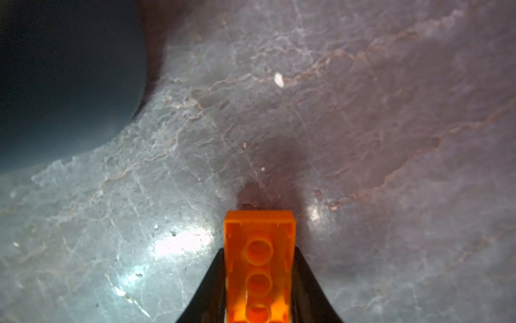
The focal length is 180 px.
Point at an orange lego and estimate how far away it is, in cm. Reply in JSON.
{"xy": [255, 237], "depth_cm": 7.8}
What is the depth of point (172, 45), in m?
0.081
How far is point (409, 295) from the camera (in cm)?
9.9
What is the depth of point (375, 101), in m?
0.084
